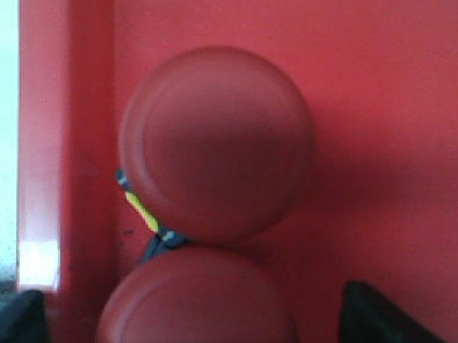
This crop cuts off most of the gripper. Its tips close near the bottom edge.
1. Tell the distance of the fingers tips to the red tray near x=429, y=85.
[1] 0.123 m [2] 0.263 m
[1] 0.123 m
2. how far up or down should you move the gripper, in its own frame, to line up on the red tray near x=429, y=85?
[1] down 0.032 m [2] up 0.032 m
[2] up 0.032 m
